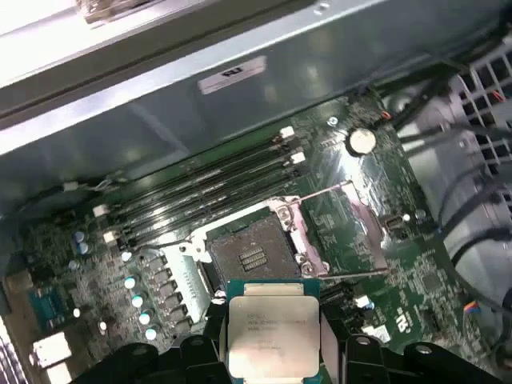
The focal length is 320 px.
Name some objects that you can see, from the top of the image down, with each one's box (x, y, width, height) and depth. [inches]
- black cable: [373, 7, 139, 91], 9.1 in
- black cable: [370, 14, 139, 118], 10.2 in
- green motherboard: [23, 96, 463, 269], 9.6 in
- black cable: [399, 123, 113, 21], 9.3 in
- black cable: [437, 163, 50, 64], 10.4 in
- black cable: [440, 175, 70, 66], 7.5 in
- black cable: [0, 178, 116, 43], 8.7 in
- black cable: [451, 227, 61, 39], 10.2 in

